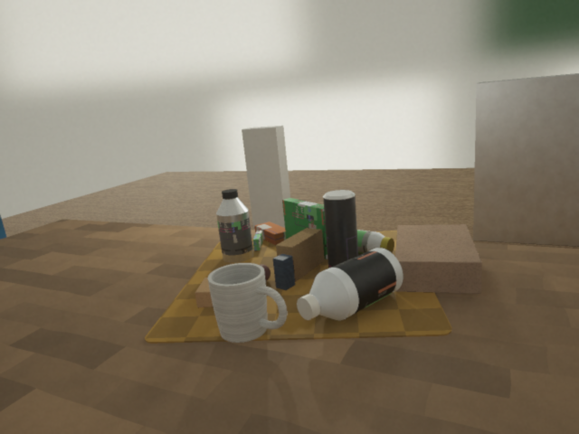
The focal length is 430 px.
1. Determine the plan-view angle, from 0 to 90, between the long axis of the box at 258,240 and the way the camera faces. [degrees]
5 degrees
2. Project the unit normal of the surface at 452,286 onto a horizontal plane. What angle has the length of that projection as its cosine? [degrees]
0 degrees
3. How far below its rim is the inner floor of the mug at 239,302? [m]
0.080 m
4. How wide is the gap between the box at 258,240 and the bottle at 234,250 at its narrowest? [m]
0.008 m
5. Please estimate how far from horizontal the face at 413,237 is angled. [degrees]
0 degrees
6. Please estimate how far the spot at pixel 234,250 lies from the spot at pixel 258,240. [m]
0.069 m
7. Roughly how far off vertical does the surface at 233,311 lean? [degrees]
3 degrees
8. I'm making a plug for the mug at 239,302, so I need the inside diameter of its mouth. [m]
0.064 m
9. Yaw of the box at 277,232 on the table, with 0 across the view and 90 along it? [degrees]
59 degrees
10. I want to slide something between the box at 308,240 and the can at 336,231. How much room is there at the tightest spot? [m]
0.020 m
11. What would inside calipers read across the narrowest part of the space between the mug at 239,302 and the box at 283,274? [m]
0.087 m
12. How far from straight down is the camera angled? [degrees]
74 degrees
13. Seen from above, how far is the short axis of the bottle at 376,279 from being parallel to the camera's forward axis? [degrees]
39 degrees
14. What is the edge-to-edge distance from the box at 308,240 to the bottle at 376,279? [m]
0.098 m
